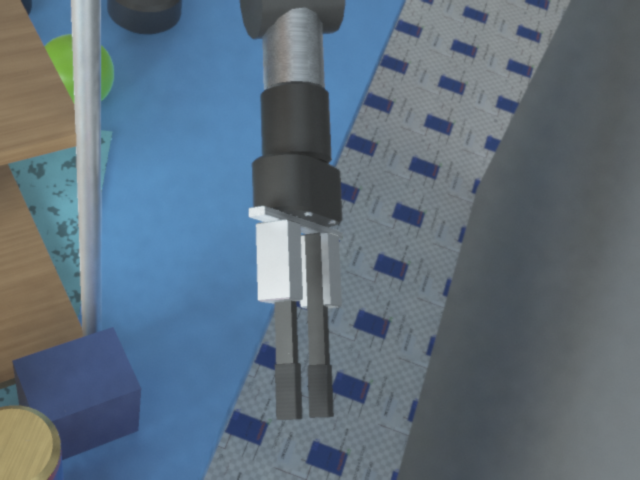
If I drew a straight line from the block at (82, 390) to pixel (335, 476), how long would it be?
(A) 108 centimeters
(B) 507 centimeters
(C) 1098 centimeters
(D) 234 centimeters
(A)
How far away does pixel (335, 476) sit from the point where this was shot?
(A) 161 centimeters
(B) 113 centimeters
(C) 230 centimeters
(A)
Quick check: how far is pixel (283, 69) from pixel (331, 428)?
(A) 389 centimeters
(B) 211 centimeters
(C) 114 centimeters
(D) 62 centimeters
(C)
